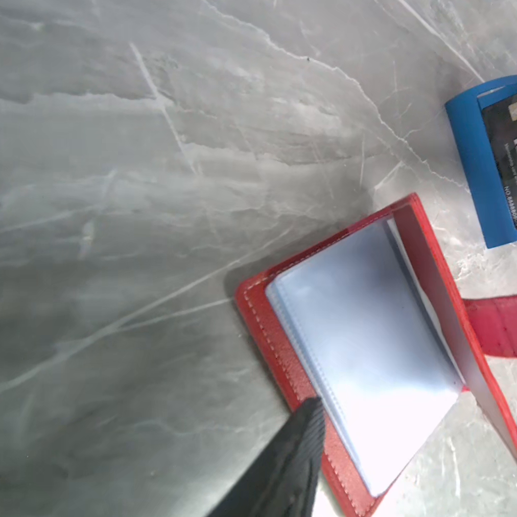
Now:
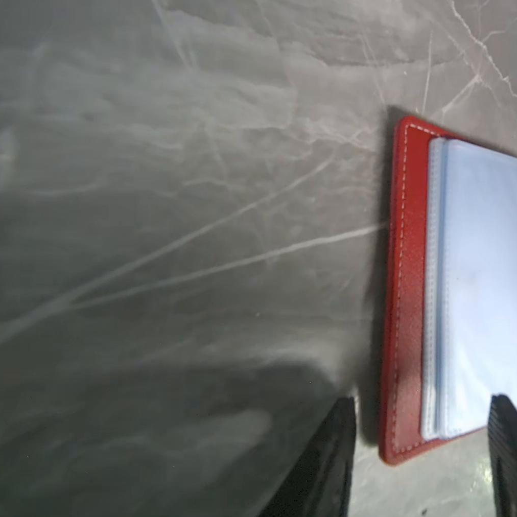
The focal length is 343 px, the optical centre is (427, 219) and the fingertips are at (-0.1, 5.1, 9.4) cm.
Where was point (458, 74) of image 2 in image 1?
[386, 162]
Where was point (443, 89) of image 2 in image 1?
[374, 173]
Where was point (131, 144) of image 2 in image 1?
[160, 225]
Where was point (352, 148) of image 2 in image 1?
[307, 218]
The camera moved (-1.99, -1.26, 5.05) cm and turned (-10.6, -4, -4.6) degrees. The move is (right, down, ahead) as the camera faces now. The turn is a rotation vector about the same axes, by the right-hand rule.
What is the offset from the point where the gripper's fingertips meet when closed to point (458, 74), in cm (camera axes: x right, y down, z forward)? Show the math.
Same point in image 1: (386, 162)
Lens distortion: small
Corrected for the turn = (386, 162) rotated by (10.6, 4, 4.6) degrees = (416, 92)
Parallax in x = 416 - 458 = -42 px
Pixels from centre = 416 - 427 = -11 px
Depth = (focal length * move right - pixels from centre * move ahead) / parallax = (343 * (-1.99) - (-11) * 5.05) / (-42) = (-682.57 - (-55.55)) / (-42) = -627.02 / (-42) = 14.9 cm
Right of the camera ~ 1.3 cm
Down from the camera ~ -5.9 cm
Offset = (right, down, depth) - fingertips = (1.3, -5.9, 14.9) - (-0.1, 5.1, 9.4) = (1.4, -11.0, 5.5) cm
Would closing now pinch that exact spot? no
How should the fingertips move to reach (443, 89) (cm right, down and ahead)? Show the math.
Same point in image 1: (374, 173)
Lens distortion: small
Corrected for the turn = (374, 173) rotated by (10.6, 4, 4.6) degrees = (403, 103)
Parallax in x = 403 - 443 = -40 px
Pixels from centre = 403 - 427 = -24 px
Depth = (focal length * move right - pixels from centre * move ahead) / parallax = (343 * (-1.99) - (-24) * 5.05) / (-40) = (-682.57 - (-121.2)) / (-40) = -561.37 / (-40) = 14.0 cm
Right of the camera ~ 0.7 cm
Down from the camera ~ -5.0 cm
Offset = (right, down, depth) - fingertips = (0.7, -5.0, 14.0) - (-0.1, 5.1, 9.4) = (0.8, -10.1, 4.6) cm
Would closing now pinch that exact spot? no
